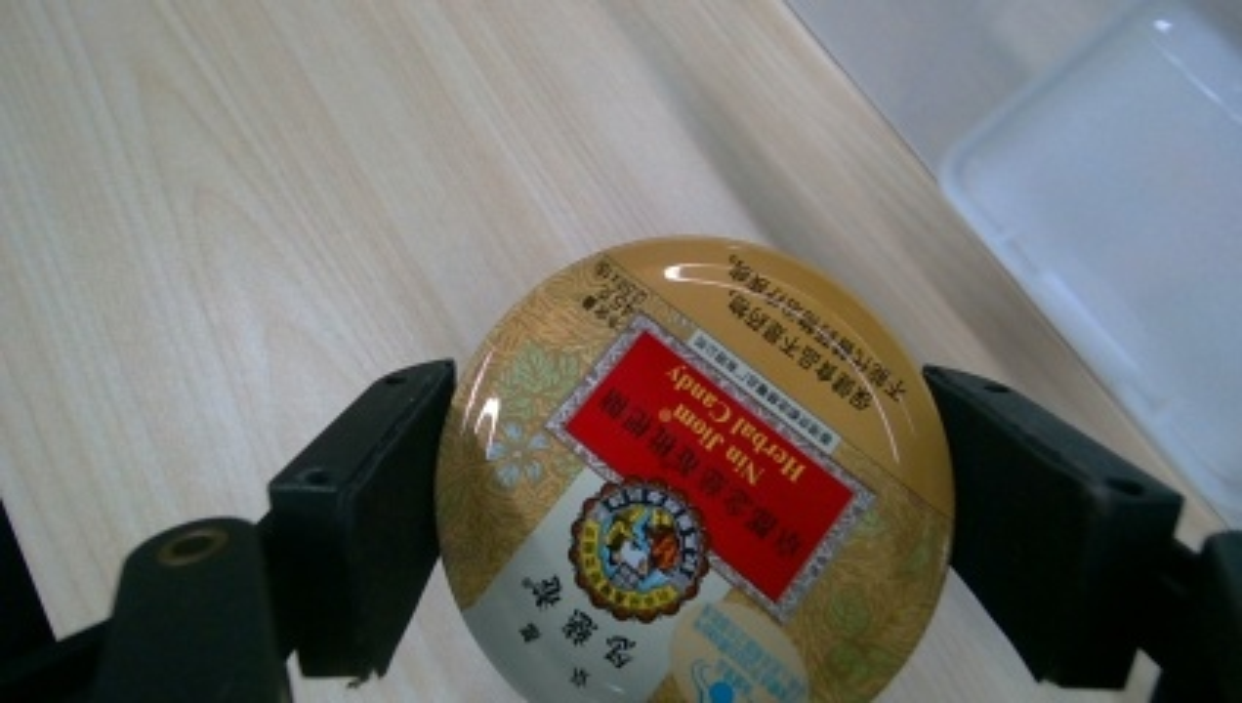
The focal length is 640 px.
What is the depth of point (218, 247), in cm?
15.9
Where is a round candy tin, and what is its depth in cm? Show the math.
Pixel: (695, 481)
Edges: (437, 470), (950, 470)
Span in the image = 950 − 437 = 513 px
Physical span ≈ 6.6 cm
Depth = focal length × physical span ÷ span in the image = 640 × 6.6 ÷ 513 = 8.2 cm
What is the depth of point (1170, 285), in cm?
9.6
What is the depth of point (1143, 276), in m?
0.098
